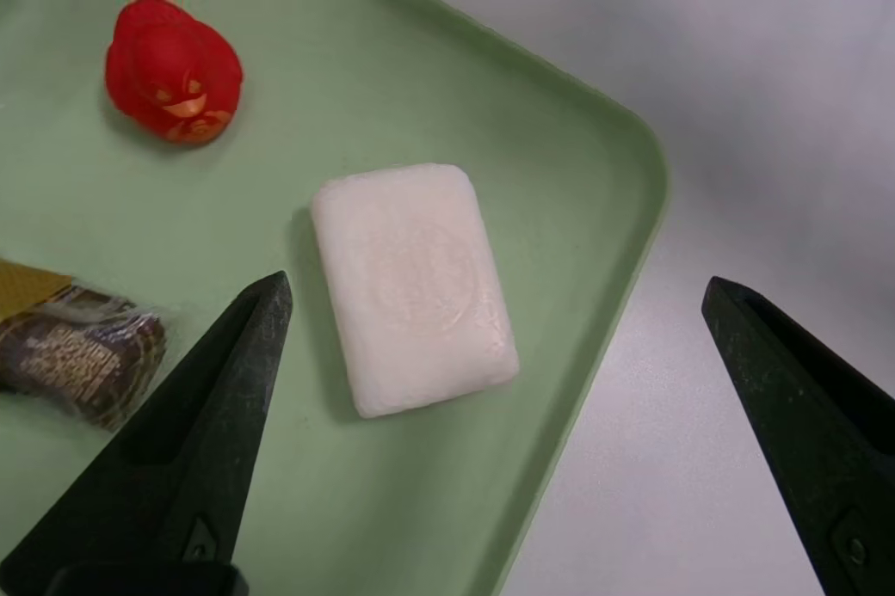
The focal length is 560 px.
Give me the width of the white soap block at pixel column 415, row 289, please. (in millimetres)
About 58 mm.
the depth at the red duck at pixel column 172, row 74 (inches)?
Maybe 7.0 in.
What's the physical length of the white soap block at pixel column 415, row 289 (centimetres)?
Roughly 8.3 cm at its longest.
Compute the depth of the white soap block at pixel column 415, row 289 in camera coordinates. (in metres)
The camera is 0.189 m from the white soap block at pixel column 415, row 289.
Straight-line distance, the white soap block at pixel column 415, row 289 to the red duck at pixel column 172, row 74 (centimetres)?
It's about 10.5 cm.
